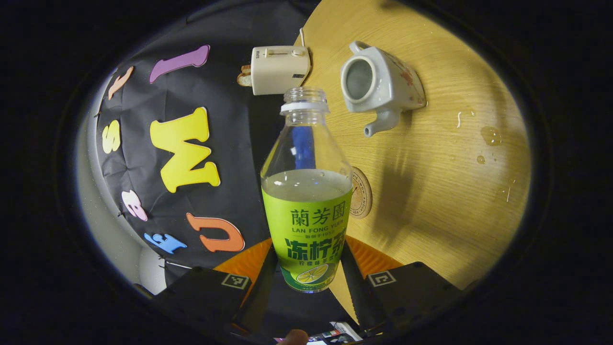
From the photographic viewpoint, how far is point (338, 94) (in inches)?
9.65

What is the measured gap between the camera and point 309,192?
7.9 centimetres

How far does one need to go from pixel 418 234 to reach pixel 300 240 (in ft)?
0.444

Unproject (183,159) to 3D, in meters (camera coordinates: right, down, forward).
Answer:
(-0.484, -0.076, 0.458)

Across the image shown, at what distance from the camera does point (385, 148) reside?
168 millimetres

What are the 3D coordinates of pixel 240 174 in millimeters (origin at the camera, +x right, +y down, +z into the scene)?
(-248, -7, 547)

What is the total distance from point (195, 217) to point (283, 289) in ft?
2.114

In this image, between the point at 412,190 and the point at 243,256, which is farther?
the point at 412,190

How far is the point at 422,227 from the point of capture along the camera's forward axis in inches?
4.66

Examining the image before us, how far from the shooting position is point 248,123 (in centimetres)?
49.4

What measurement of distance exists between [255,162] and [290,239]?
500 millimetres

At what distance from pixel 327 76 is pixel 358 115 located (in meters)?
0.153

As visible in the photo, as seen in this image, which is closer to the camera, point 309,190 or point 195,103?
point 309,190

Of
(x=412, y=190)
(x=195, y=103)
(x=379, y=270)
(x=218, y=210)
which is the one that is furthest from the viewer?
(x=218, y=210)

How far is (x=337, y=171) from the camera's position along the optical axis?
85 mm

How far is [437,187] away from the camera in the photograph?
10.2cm

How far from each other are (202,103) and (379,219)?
2.172 feet

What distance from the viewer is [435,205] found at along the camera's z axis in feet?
0.343

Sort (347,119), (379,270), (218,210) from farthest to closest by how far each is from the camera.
(218,210), (347,119), (379,270)

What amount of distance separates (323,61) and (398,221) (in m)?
0.380

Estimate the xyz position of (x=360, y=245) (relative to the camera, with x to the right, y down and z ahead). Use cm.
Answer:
(4.7, 6.7, 11.2)

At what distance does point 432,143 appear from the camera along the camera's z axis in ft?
0.328

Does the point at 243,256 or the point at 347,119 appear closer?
the point at 243,256
